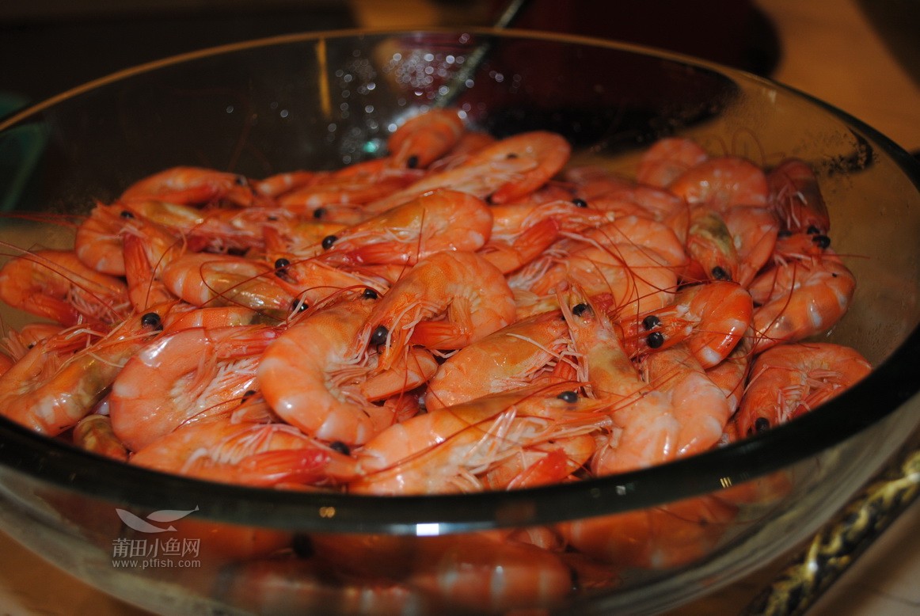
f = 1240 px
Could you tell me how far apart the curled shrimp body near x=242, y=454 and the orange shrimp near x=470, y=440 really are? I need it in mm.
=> 64 mm
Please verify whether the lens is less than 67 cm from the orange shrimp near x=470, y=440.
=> Yes
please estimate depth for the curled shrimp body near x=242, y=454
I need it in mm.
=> 343 mm
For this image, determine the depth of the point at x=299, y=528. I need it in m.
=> 0.280 m
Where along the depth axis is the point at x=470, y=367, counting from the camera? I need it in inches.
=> 15.2 in
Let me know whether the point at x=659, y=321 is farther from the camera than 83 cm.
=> No
